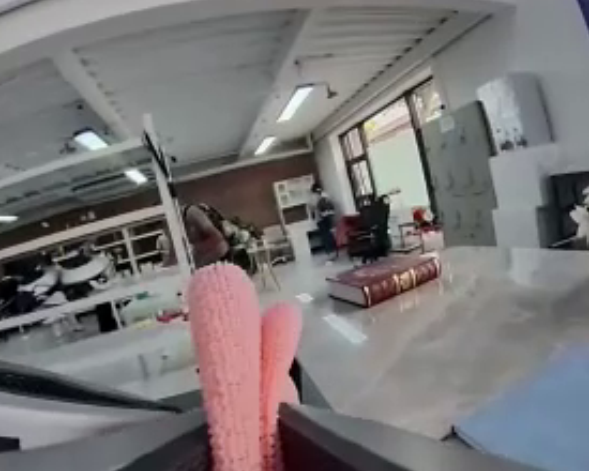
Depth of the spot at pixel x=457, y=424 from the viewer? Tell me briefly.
Around 0.26m.
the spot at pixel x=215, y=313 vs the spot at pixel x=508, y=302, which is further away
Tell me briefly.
The spot at pixel x=508, y=302 is further.
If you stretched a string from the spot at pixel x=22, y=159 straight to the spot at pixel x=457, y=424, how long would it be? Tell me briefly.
Just about 4.96m.
